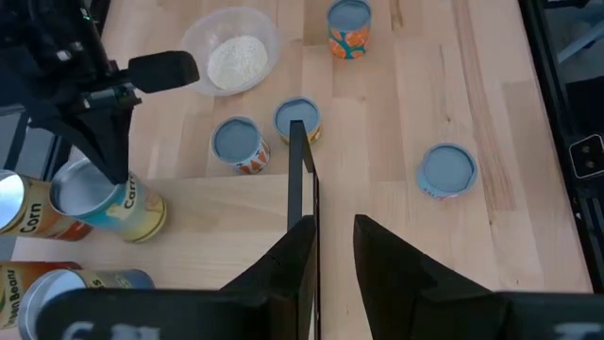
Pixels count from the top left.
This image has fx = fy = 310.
> To come at the orange can at pixel (30,220) from its side facing away from the gripper, should you approach it from its left or right, in the camera's view?
Left.
> If you flipped this picture across its vertical axis, on which side of the silver-topped can at pixel (240,146) would the orange can at pixel (30,220) be: left or right?
Right.
> If the silver-topped can at pixel (240,146) slid straight away from the gripper, which way would it move across this image, right or left?
Left.
